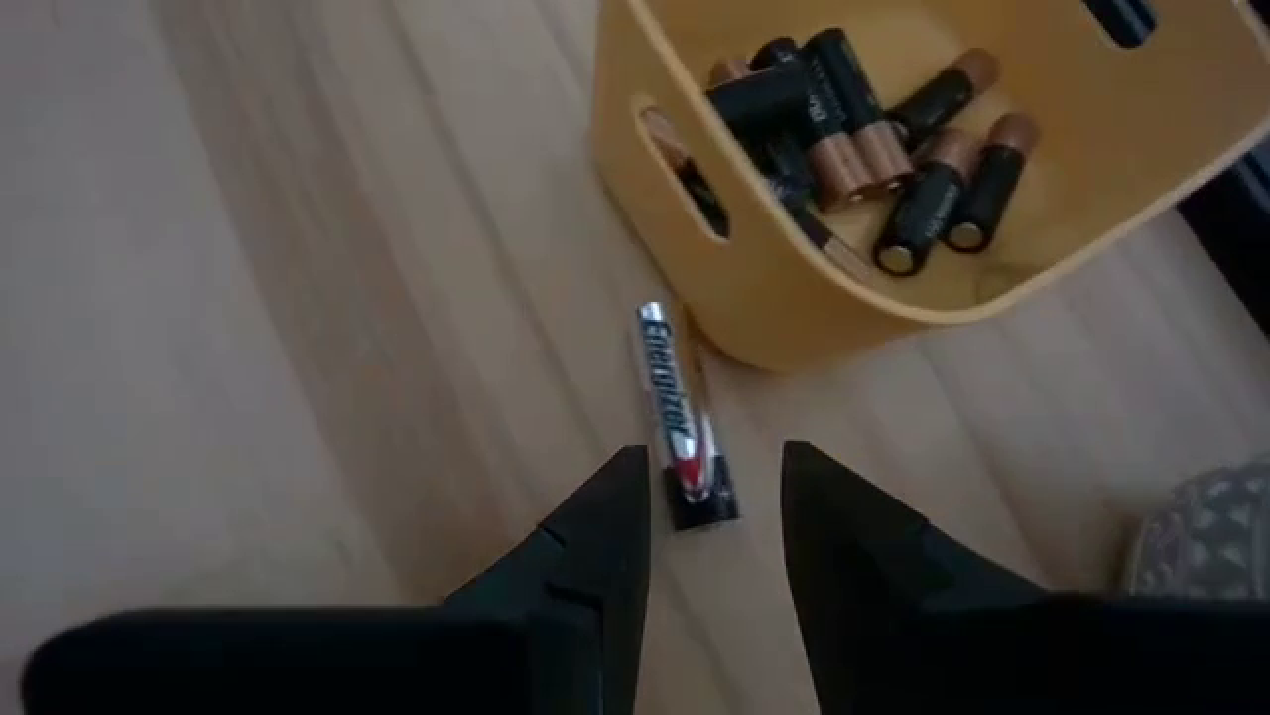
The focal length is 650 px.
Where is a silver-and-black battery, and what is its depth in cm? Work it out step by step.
Location: (695, 473)
Endpoints: (646, 304), (708, 526)
Apparent size = √((708 - 646)² + (526 - 304)²) = 230 px
Real size ≈ 4.9 cm
Depth = focal length × real size / apparent size = 650 × 4.9 / 230 = 13.8 cm
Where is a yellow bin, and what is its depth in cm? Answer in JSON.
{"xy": [1153, 110], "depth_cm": 16.8}
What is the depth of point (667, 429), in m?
0.14
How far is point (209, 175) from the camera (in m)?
0.14
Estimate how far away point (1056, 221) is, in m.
0.18
